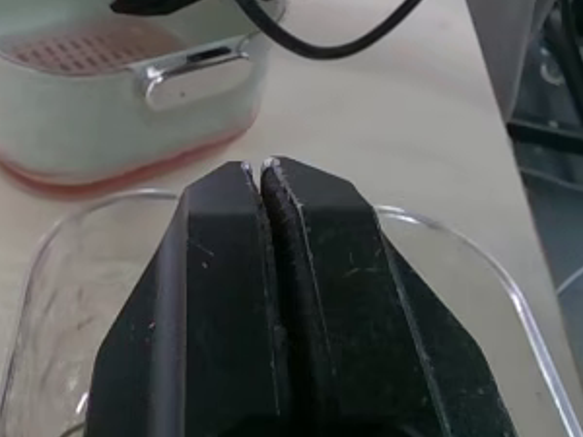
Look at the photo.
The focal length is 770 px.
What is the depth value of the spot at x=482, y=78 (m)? 0.495
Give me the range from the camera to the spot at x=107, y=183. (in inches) 13.5
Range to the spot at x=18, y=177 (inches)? 13.2
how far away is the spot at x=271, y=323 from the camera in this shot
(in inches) 2.6
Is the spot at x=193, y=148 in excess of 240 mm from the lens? Yes
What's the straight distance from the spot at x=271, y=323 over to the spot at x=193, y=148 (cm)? 29.8
